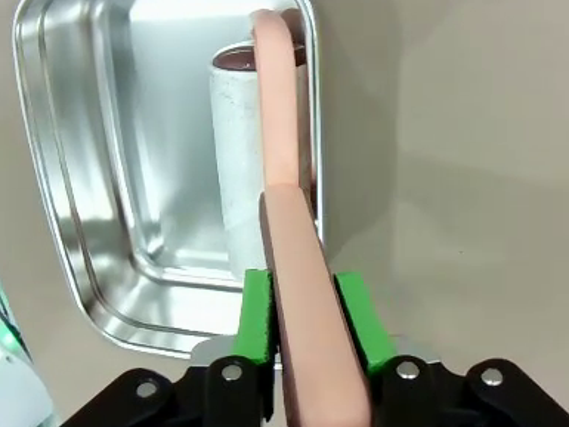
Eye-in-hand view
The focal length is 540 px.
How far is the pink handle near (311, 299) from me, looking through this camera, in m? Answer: approx. 0.135 m
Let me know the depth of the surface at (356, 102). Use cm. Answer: approx. 24.1 cm
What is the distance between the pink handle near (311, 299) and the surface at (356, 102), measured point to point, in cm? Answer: approx. 13.1 cm
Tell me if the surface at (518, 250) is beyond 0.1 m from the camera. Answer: yep
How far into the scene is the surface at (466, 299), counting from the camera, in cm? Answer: approx. 28.1 cm
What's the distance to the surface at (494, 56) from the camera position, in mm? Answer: approx. 217 mm
